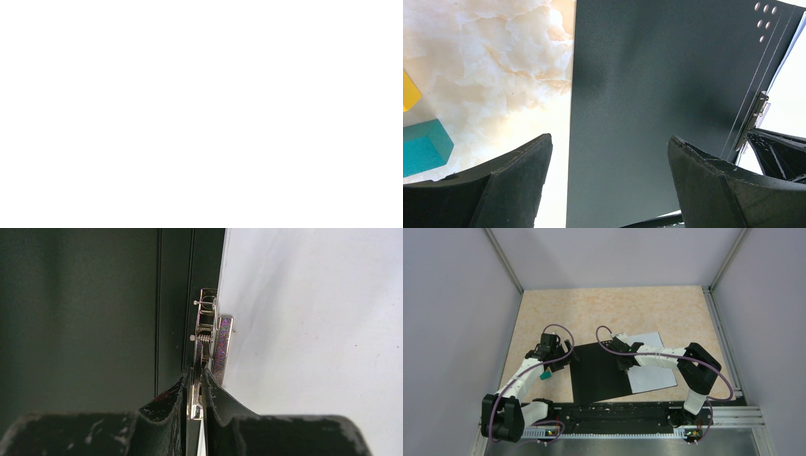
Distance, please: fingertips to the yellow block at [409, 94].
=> roughly 129 mm
